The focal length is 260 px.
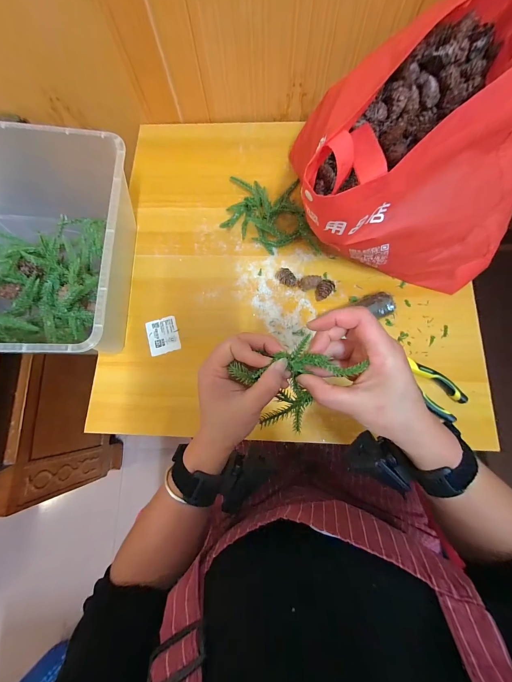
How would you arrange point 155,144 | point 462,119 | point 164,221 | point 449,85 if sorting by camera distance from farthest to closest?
point 155,144
point 164,221
point 449,85
point 462,119

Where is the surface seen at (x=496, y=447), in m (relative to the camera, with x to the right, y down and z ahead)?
(0.335, 0.150, 0.365)

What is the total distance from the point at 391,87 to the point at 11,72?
0.644m

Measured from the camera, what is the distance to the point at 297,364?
0.226 meters

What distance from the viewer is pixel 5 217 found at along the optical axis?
491 millimetres

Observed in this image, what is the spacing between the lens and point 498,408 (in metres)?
1.019

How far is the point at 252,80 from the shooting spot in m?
0.483

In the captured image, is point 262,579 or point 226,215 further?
point 226,215

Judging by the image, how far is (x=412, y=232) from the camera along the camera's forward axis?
33.9cm

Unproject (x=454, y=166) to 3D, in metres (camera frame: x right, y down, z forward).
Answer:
(0.214, -0.187, 0.288)

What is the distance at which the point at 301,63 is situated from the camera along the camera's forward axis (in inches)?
18.09

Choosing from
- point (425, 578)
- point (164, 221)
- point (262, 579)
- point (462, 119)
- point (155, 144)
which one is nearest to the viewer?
point (425, 578)

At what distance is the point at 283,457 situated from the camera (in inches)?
17.59

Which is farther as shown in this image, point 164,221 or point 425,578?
point 164,221

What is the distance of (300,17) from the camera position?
1.330 feet

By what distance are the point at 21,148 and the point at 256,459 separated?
0.792 meters

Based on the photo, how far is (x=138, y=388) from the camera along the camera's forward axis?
411 millimetres

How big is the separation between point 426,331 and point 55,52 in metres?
0.767

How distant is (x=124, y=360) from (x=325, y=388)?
0.337m

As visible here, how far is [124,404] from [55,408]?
1.081 feet

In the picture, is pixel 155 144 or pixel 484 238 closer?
pixel 484 238

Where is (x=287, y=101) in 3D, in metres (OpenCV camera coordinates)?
(0.060, -0.460, 0.515)

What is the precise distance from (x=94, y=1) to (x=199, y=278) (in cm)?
41.4
